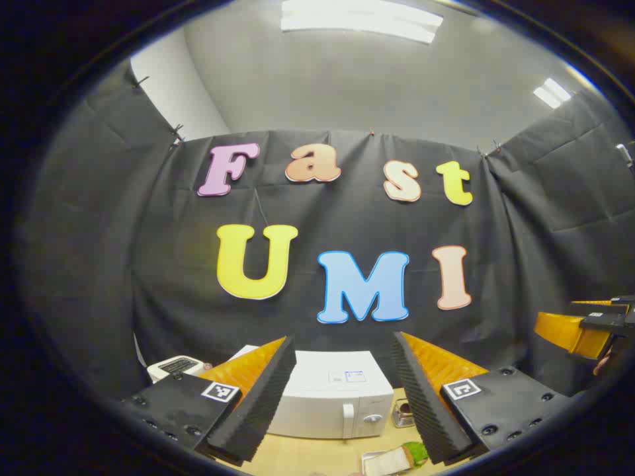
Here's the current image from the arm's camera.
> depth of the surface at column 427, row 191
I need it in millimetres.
It's 911 mm away.
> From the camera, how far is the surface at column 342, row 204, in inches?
The depth is 35.3 in.
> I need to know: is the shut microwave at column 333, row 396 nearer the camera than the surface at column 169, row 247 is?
yes
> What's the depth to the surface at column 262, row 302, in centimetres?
Roughly 76.9 cm.
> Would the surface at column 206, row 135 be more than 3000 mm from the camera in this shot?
no
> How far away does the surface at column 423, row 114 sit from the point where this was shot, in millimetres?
The surface at column 423, row 114 sits about 1788 mm away.
